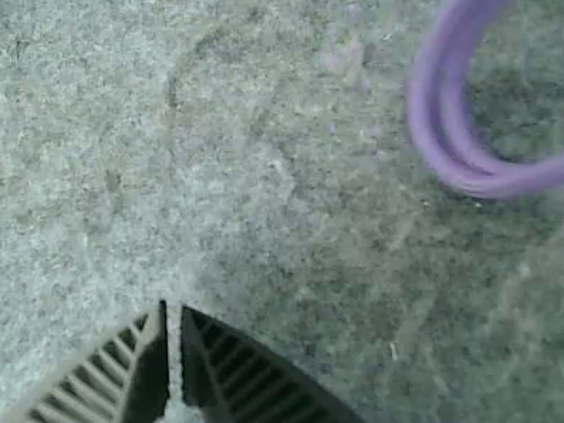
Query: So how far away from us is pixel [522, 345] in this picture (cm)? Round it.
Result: It's 15 cm away.
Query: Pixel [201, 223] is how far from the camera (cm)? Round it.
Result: Somewhere near 16 cm.
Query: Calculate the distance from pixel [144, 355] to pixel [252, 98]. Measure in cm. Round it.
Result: Around 8 cm.
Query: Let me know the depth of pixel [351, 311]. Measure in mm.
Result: Around 151 mm.
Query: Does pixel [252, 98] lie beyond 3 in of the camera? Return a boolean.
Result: True
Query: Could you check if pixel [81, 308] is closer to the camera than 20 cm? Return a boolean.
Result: True
